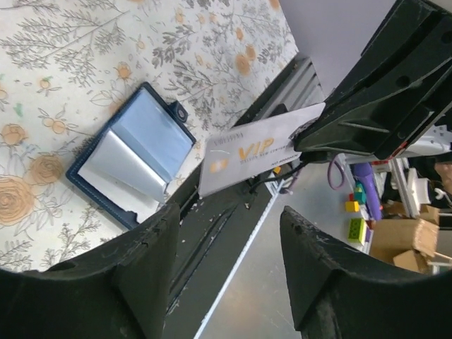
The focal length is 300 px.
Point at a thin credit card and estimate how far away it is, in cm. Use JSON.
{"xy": [252, 148], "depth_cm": 18.5}
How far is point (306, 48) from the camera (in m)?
0.729
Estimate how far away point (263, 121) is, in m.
0.176
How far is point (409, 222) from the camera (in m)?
2.918
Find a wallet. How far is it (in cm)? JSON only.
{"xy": [123, 169], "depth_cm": 32.2}
